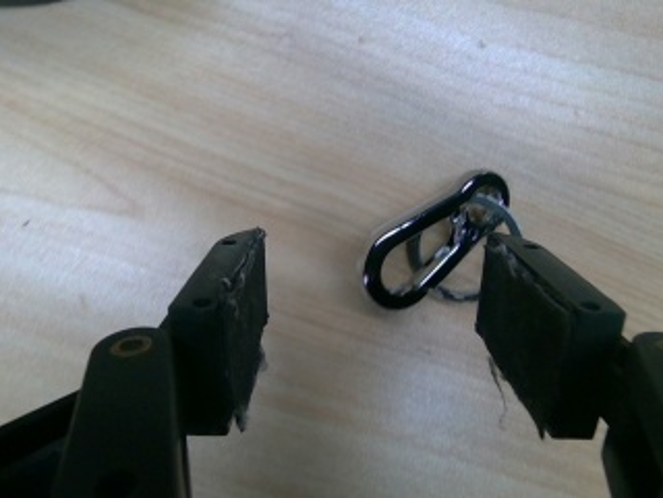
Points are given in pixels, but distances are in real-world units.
[request] So how far is pixel (363, 478) from pixel (170, 42)? Answer in a sentence.
[reply] Pixel (363, 478) and pixel (170, 42) sit about 0.134 meters from each other.
[request] Looking at this photo, what's the depth of pixel (506, 106)? Answer in a sentence.
[reply] The depth of pixel (506, 106) is 0.123 meters.
[request] What is the direct line distance between pixel (661, 223) and pixel (411, 328)? Answer in a sentence.
[reply] The distance from pixel (661, 223) to pixel (411, 328) is 0.080 meters.
[request] Guess how far pixel (479, 111) is from the lens. Answer in a sentence.
[reply] Along the camera's viewing axis, pixel (479, 111) is 0.123 meters out.
[request] From where this photo was taken, how far away is pixel (170, 42)? Answer in a sentence.
[reply] From the lens, pixel (170, 42) is about 0.116 meters away.
